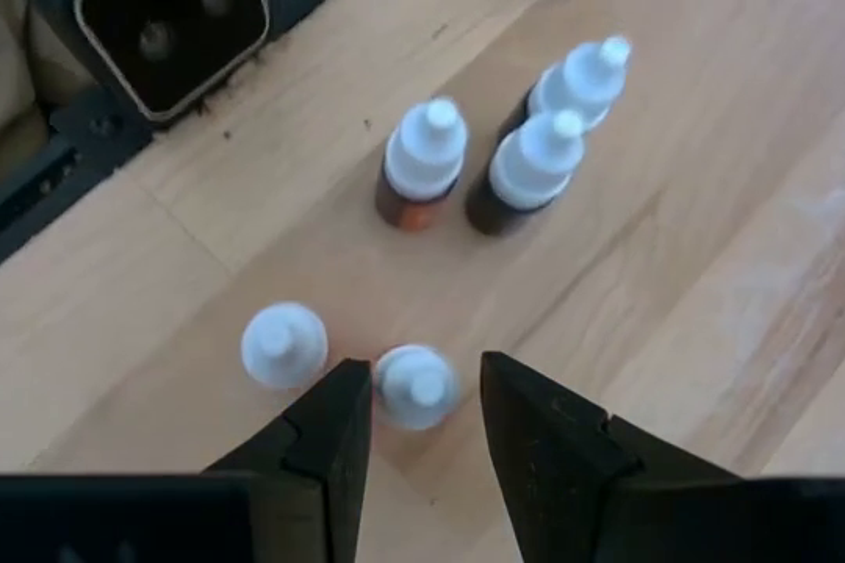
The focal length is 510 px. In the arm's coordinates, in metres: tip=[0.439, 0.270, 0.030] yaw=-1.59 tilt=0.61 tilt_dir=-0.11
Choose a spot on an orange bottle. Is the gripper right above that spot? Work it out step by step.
Orange bottle: at (417, 388)
Going straight down, the gripper lands at: (423, 373)
Error right in the image: about -0.002 m
Error up in the image: about -0.004 m
Image right, in the arm's axes = (cos(yaw), sin(yaw)) = (cos(-1.59), sin(-1.59)) = (-0.019, -1.000)
Image up, in the arm's axes = (-sin(yaw), cos(yaw)) = (1.000, -0.019)
Move = error right * image right + error up * image up = -0.002 * (-0.019, -1.000) + (-0.004) * (1.000, -0.019) = (-0.004, 0.002) m
New position = tip + move = (0.439, 0.270) + (-0.004, 0.002) = (0.435, 0.272) m
Length of the move = sqrt((-0.004)^2 + 0.002^2) = 0.004 m
Lined up (within 0.02 m)? 0.004 < 0.02, so yes
